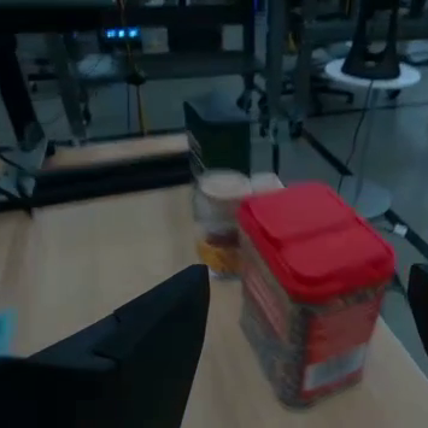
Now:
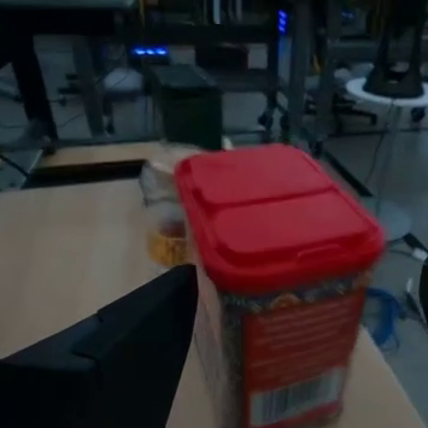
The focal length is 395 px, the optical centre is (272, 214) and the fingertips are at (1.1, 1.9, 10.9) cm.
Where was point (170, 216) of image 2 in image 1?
[216, 231]
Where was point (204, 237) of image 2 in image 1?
[278, 265]
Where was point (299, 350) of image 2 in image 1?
[341, 336]
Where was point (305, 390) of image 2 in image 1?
[342, 361]
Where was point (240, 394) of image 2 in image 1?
[300, 368]
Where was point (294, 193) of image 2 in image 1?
[331, 226]
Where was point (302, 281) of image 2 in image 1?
[346, 292]
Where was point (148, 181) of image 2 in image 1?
[200, 203]
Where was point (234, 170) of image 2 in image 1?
[283, 208]
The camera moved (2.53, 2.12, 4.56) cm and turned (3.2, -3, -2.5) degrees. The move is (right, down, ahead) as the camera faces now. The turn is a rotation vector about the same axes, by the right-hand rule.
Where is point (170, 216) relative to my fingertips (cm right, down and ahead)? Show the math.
Same point in image 1: (216, 231)
Lens distortion: small
With the camera's turn undone = (216, 231) rotated by (-3.2, 3, 2.5) degrees = (236, 251)
Parallax in x = 236 − 170 = 66 px
Pixels from centre = 236 − 272 = -36 px
Depth = (focal length × move right − pixels from centre × move ahead) ÷ parallax = (395 × 2.53 − (-36) × 4.56) ÷ 66 = (999.35 − (-164.16)) ÷ 66 = 1163.51 ÷ 66 = 17.6 cm
Right of the camera = (x − centre x) × depth ÷ focal length = (170 − 272) × 17.6 ÷ 395 = -4.5 cm
Down from the camera = (y − centre y) × depth ÷ focal length = (216 − 214) × 17.6 ÷ 395 = 0.1 cm
Offset = (right, down, depth) − fingertips = (-4.5, 0.1, 17.6) − (1.1, 1.9, 10.9) = (-5.6, -1.8, 6.7) cm
Is that point where the fingertips would close? no
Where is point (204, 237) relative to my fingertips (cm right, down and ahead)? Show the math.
Same point in image 1: (278, 265)
Lens distortion: small
With the camera's turn undone = (278, 265) rotated by (-3.2, 3, 2.5) degrees = (296, 288)
Parallax in x = 296 − 204 = 92 px
Pixels from centre = 296 − 272 = 24 px
Depth = (focal length × move right − pixels from centre × move ahead) ÷ parallax = (395 × 2.53 − 24 × 4.56) ÷ 92 = (999.35 − 109.44) ÷ 92 = 889.91 ÷ 92 = 9.7 cm
Right of the camera = (x − centre x) × depth ÷ focal length = (204 − 272) × 9.7 ÷ 395 = -1.7 cm
Down from the camera = (y − centre y) × depth ÷ focal length = (237 − 214) × 9.7 ÷ 395 = 0.6 cm
Offset = (right, down, depth) − fingertips = (-1.7, 0.6, 9.7) − (1.1, 1.9, 10.9) = (-2.8, -1.3, -1.2) cm
Is that point where the fingertips would close? maybe
